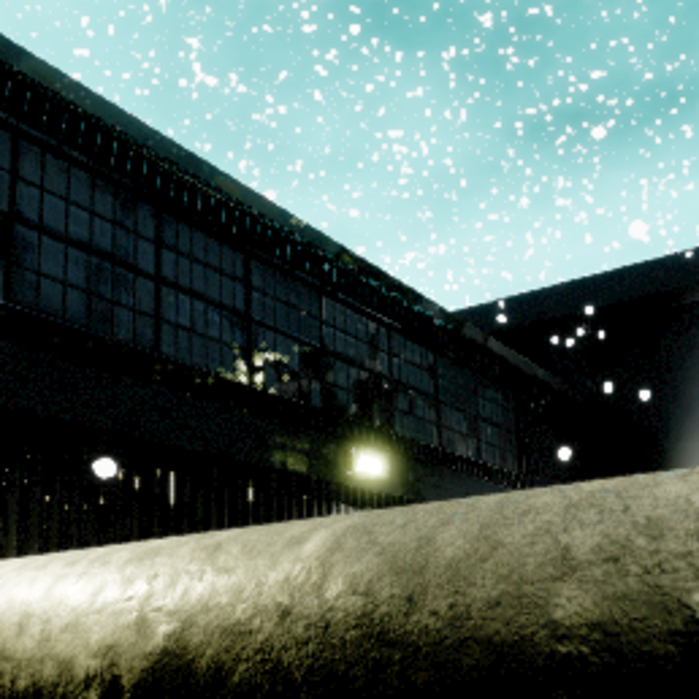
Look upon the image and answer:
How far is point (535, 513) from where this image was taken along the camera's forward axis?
8.87 ft

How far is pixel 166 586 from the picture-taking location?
3390 millimetres

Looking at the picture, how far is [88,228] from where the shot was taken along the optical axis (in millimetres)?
7421

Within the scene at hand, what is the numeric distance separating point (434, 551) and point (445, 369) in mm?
9615

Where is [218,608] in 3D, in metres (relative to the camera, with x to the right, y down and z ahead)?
(-0.49, 0.98, 3.15)

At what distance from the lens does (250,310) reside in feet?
29.4

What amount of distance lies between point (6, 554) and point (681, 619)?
495 cm

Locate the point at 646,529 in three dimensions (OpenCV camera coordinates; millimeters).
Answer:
(855, 530, 2402)

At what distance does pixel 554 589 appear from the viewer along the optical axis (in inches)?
95.9

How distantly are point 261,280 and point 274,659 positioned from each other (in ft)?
21.5

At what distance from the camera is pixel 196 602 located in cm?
323

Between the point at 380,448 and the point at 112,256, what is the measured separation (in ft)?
12.9

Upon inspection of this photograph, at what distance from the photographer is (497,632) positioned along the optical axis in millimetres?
2479

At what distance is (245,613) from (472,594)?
923 millimetres

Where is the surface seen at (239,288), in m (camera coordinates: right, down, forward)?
(-1.07, -0.52, 8.88)

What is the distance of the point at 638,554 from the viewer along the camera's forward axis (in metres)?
2.36

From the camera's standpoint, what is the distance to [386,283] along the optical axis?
1082 centimetres
